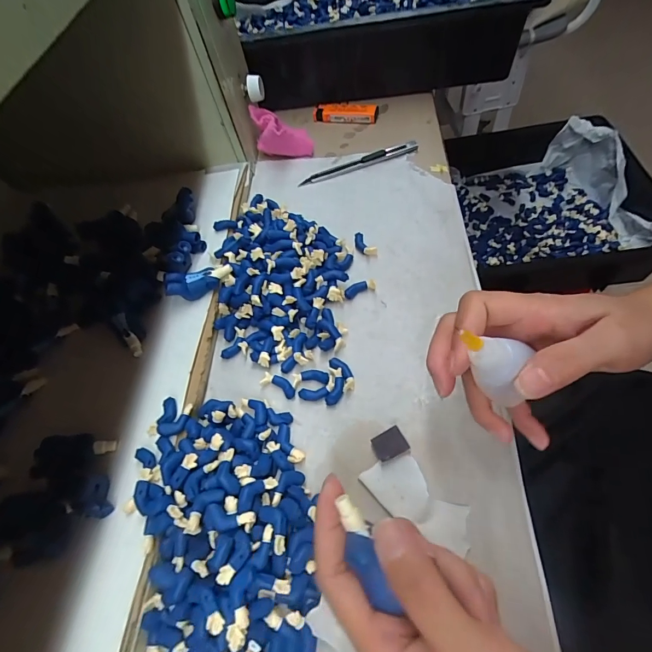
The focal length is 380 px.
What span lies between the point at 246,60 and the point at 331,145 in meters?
0.134

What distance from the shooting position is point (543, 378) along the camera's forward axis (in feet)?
0.609

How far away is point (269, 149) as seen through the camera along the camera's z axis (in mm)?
444

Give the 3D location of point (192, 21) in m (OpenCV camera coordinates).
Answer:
(-0.110, -0.252, 0.316)

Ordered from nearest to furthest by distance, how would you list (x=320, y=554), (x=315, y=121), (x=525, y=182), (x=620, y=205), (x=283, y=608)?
(x=320, y=554) → (x=283, y=608) → (x=315, y=121) → (x=620, y=205) → (x=525, y=182)

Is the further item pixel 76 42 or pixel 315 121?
pixel 315 121

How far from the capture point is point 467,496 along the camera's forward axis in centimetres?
24.3

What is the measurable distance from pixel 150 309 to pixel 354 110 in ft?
1.115

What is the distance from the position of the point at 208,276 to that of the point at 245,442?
148mm

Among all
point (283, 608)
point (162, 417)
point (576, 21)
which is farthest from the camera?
point (576, 21)

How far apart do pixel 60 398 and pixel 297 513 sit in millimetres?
211

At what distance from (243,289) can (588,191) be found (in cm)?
65.6

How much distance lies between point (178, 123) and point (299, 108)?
0.614ft

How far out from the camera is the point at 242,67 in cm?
41.4

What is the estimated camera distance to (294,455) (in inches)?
10.53

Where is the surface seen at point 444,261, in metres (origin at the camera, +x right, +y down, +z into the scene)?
(0.108, -0.059, 0.346)

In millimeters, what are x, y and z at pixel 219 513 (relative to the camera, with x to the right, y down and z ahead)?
(-64, 113, 231)

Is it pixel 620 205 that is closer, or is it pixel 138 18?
pixel 138 18

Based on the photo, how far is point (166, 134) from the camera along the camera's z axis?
395 mm

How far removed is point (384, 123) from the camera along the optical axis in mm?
469

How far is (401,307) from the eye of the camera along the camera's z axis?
32.5cm

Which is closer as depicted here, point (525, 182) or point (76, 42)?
point (76, 42)

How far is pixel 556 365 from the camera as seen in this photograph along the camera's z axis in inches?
7.21
